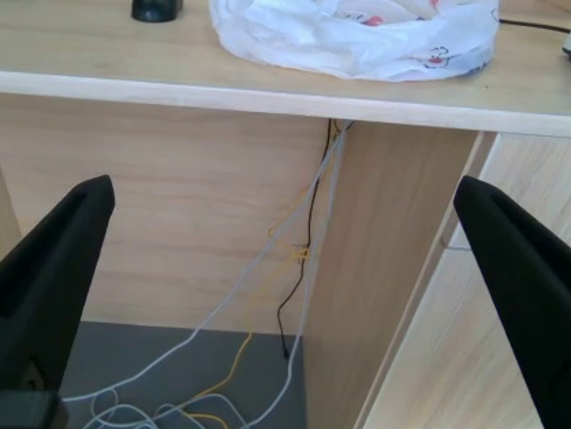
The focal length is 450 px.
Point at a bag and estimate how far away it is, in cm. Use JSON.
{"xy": [357, 8], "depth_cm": 57.3}
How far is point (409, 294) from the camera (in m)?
0.55
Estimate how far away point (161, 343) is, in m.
1.29
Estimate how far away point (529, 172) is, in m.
0.41
